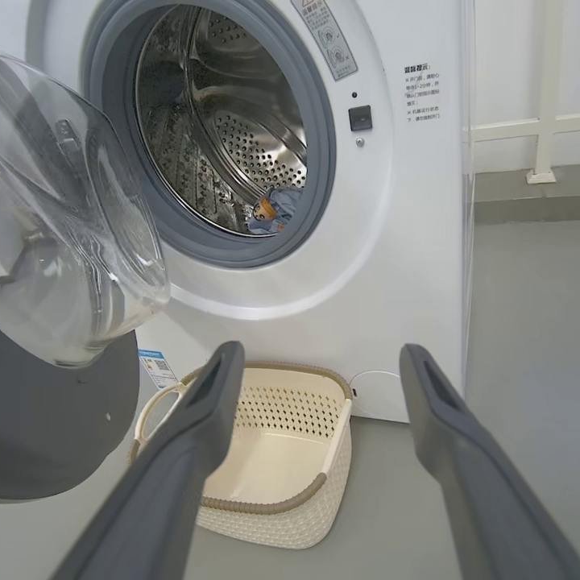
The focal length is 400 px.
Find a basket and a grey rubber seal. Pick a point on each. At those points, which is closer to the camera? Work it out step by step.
Basket: pixel (275, 486), depth ~ 55.8 cm
Grey rubber seal: pixel (104, 93), depth ~ 45.5 cm
Comparison: 45.5 < 55.8
Closer to the camera: grey rubber seal
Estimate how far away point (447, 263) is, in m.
0.410
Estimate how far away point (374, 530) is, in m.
0.477
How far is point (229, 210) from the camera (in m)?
0.636
